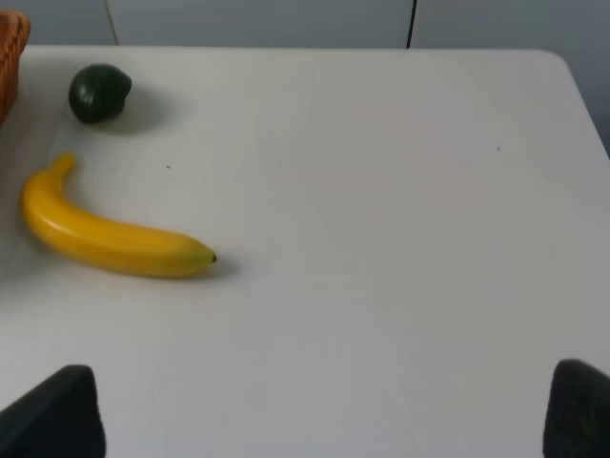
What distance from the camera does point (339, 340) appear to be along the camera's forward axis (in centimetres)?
43.0

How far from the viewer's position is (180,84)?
2.005 feet

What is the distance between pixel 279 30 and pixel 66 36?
29.3 centimetres

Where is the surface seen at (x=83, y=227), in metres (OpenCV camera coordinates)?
(-0.172, -0.002, 0.449)

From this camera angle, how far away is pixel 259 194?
0.516 meters

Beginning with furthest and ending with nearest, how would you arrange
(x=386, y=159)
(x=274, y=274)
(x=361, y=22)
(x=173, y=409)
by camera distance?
1. (x=361, y=22)
2. (x=386, y=159)
3. (x=274, y=274)
4. (x=173, y=409)

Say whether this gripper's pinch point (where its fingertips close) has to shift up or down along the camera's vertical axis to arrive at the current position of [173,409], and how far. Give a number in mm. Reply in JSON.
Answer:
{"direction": "down", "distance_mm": 92}

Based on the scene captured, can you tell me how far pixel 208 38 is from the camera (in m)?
0.784

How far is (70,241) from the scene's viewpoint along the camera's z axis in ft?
1.472

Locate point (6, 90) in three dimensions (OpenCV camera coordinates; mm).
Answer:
(-281, -131, 548)

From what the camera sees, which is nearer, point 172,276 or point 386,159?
point 172,276

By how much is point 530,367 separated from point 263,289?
204mm

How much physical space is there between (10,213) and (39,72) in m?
0.200

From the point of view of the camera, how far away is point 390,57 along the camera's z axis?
649 mm

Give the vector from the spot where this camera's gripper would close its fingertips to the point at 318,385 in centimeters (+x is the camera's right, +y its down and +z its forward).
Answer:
(0.6, 7.9, 28.8)

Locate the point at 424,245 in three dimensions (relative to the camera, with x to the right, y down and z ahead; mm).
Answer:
(98, 13, 485)

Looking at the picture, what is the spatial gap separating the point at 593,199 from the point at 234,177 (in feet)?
1.053

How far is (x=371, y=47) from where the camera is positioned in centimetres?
77.9

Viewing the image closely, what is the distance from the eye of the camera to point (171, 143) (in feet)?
1.817

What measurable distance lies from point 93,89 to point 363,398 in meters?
0.373

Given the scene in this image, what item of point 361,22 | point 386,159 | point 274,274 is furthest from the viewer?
point 361,22

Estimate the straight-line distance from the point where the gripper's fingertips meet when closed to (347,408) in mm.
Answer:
295

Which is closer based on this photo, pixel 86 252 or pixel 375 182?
pixel 86 252

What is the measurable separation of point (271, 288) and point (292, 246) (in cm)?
4.4

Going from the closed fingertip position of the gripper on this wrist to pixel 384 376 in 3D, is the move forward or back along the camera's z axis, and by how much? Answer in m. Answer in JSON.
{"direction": "forward", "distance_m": 0.294}

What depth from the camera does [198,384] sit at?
407mm

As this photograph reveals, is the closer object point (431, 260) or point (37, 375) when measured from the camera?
point (37, 375)
